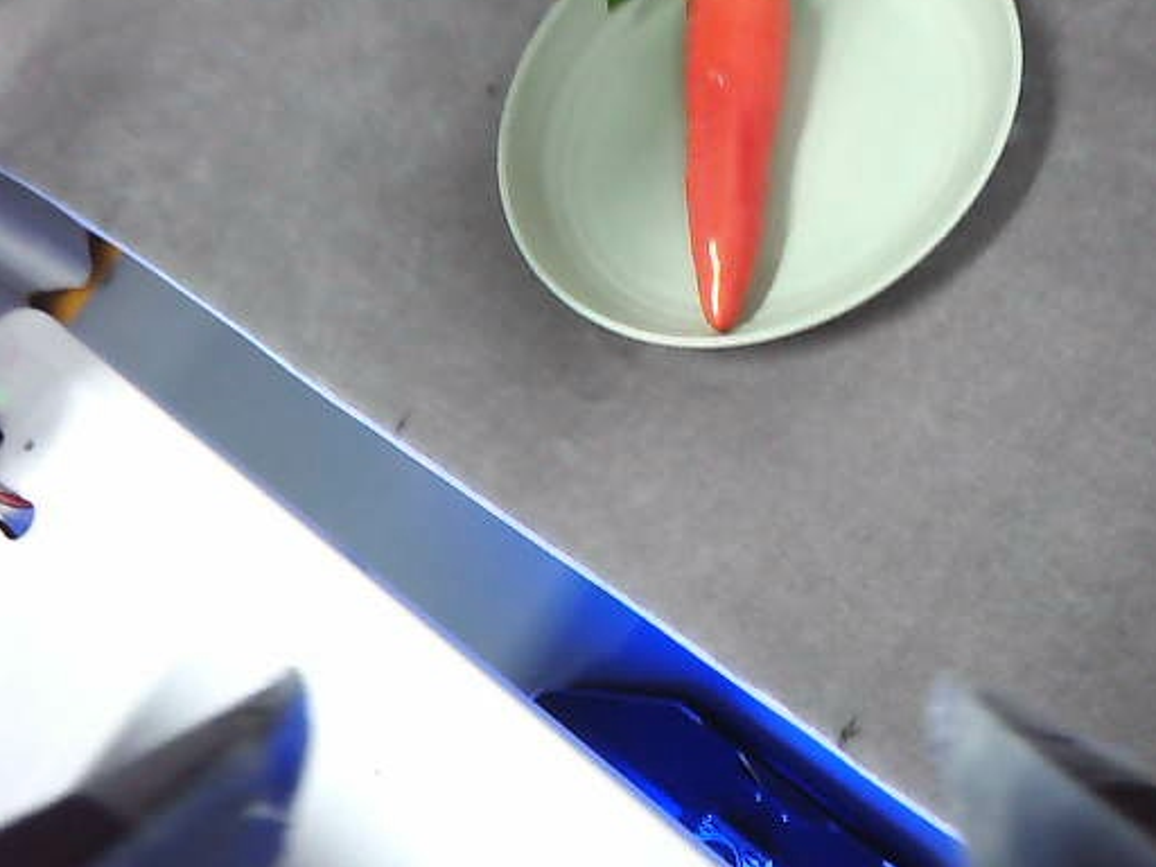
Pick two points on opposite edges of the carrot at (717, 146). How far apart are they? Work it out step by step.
Physical size ≈ 3.2 cm
Edge pixels: (687, 145), (772, 150)
Size in the image = √((772 − 687)² + (150 − 145)²) = 85 px
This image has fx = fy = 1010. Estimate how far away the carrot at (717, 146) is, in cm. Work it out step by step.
Depth = focal length × physical size ÷ size in the image = 1010 × 3.2 ÷ 85 = 38.0 cm
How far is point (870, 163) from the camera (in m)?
0.38
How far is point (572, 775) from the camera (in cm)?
34.6
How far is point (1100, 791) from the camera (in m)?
0.10
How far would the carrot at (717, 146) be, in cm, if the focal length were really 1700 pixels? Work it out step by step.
Depth = focal length × physical size ÷ size in the image = 1700 × 3.2 ÷ 85 = 64.0 cm
